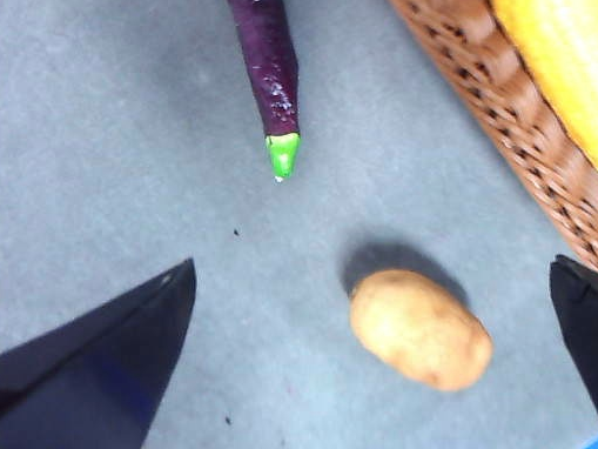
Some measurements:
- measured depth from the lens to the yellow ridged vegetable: 10.2 in.
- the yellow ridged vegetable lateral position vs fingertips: Right by 4.0 in.
